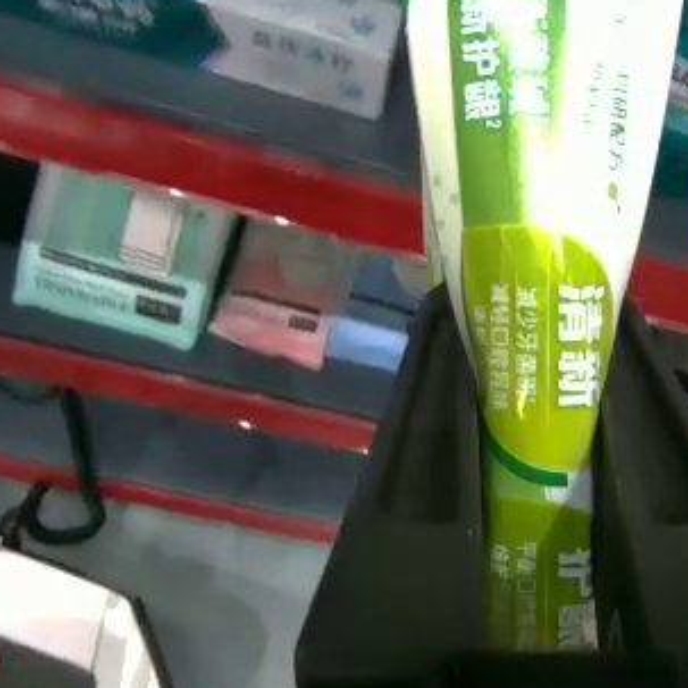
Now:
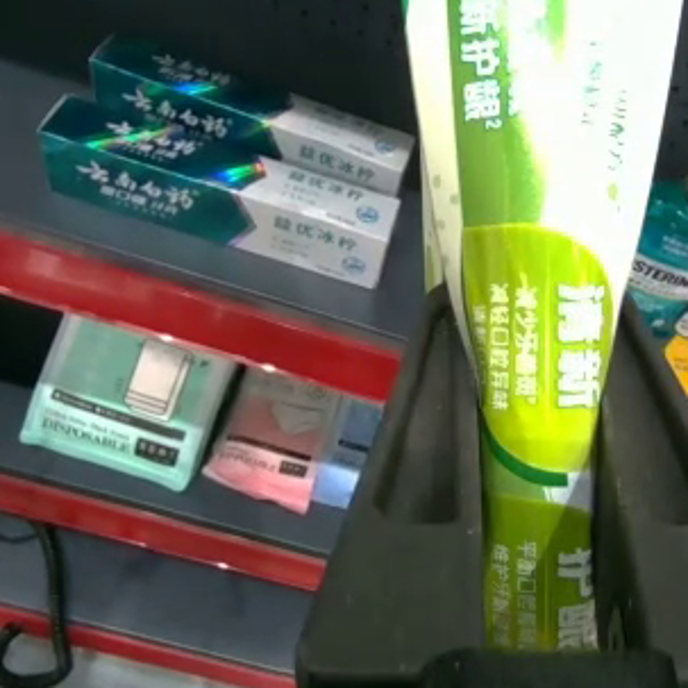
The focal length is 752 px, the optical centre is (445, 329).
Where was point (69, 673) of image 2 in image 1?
[102, 525]
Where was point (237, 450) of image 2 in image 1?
[243, 306]
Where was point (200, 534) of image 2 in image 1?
[218, 395]
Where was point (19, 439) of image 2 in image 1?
[13, 300]
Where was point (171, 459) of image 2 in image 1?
[174, 317]
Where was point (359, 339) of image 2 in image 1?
[362, 179]
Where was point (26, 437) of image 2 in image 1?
[20, 298]
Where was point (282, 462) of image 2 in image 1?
[292, 317]
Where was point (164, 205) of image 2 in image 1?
[119, 20]
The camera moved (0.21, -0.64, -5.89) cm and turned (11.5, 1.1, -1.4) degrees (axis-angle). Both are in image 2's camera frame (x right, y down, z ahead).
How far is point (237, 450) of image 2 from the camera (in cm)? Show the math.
In image 1: (243, 306)
Lens distortion: small
Corrected for the turn = (243, 306) rotated by (-11.5, -1.1, 1.4) degrees = (223, 453)
Disparity in x = 223 - 237 = -14 px
Pixels from centre = 223 - 445 = -222 px
Depth = (focal length * move right - pixels from centre * move ahead) / disparity = (752 * 0.21 - (-222) * (-5.89)) / (-14) = (157.92 - 1307.58) / (-14) = -1149.66 / (-14) = 82.1 cm
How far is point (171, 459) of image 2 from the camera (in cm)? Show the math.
In image 1: (174, 317)
Lens distortion: small
Corrected for the turn = (174, 317) rotated by (-11.5, -1.1, 1.4) degrees = (151, 463)
Disparity in x = 151 - 171 = -20 px
Pixels from centre = 151 - 445 = -294 px
Depth = (focal length * move right - pixels from centre * move ahead) / disparity = (752 * 0.21 - (-294) * (-5.89)) / (-20) = (157.92 - 1731.66) / (-20) = -1573.74 / (-20) = 78.7 cm
